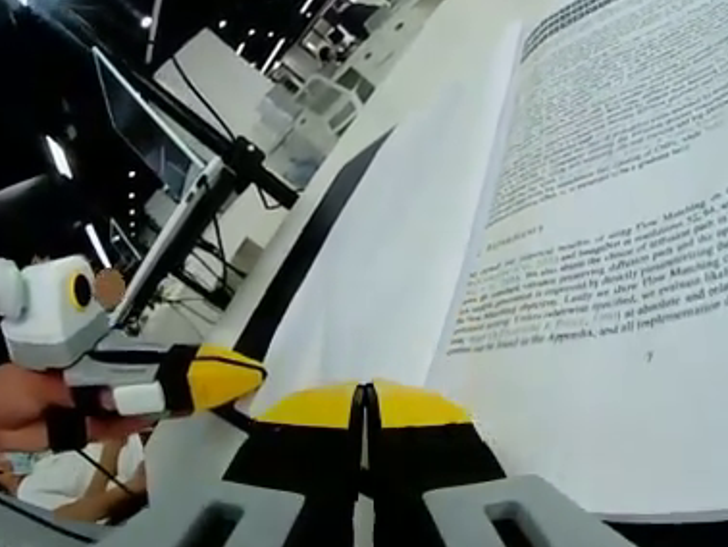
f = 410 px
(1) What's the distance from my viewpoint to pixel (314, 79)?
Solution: 300.5 centimeters
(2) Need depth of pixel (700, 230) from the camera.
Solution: 6.9 centimeters
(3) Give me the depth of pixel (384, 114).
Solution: 49.7 centimeters
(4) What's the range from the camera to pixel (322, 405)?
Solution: 10.0 centimeters
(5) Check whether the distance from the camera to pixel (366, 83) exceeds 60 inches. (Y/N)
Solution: Y
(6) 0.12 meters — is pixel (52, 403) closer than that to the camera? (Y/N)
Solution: N
